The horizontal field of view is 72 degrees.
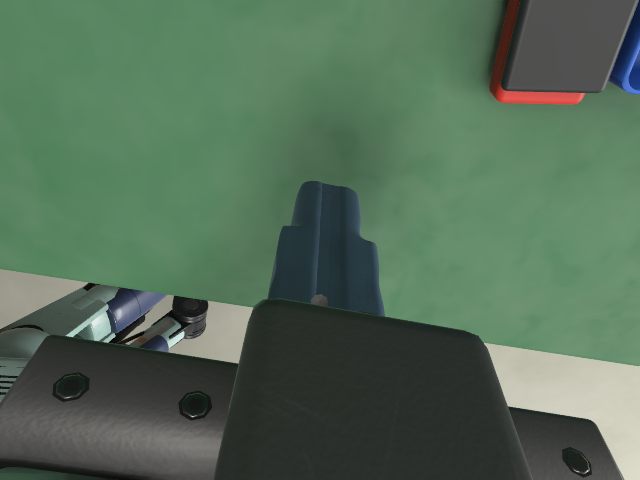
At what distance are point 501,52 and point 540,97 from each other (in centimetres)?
3.7

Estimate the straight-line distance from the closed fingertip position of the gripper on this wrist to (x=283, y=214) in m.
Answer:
0.21

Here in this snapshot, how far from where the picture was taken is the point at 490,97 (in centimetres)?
30.1

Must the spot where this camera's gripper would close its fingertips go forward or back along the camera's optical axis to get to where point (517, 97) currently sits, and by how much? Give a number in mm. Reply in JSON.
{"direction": "forward", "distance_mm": 118}

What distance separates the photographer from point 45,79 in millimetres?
306

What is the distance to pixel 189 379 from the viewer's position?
6.9 cm

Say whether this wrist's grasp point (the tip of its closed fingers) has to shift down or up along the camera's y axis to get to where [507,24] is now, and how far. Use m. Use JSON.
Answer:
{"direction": "up", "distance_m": 0.120}

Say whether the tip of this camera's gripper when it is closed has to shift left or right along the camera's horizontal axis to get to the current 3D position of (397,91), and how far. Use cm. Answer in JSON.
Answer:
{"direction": "right", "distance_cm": 5.2}

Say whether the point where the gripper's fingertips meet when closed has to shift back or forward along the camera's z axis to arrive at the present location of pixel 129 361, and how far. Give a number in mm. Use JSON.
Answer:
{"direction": "back", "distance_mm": 89}

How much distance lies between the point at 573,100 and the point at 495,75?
0.164 ft

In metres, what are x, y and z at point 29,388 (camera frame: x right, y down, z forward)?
(-0.041, 0.021, 0.062)

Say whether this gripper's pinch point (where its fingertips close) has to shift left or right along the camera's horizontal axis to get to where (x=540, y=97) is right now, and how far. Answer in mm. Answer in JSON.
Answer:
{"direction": "right", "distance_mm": 136}

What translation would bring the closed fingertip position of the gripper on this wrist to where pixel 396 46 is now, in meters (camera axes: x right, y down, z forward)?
(0.048, -0.116, 0.126)

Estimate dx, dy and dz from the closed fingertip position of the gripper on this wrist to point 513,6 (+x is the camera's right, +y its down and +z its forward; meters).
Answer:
(0.110, -0.126, 0.097)

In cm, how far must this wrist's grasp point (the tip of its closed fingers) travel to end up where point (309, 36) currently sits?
17.5

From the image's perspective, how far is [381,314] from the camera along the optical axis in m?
0.10

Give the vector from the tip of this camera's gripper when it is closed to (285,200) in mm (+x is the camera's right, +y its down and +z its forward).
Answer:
(-28, -24, 197)

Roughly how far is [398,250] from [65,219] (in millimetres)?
283

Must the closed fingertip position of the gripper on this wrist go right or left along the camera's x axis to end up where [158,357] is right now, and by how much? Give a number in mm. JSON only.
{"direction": "left", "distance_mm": 27}

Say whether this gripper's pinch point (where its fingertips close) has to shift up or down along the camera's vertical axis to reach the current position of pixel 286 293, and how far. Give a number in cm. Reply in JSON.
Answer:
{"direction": "down", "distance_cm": 2.0}
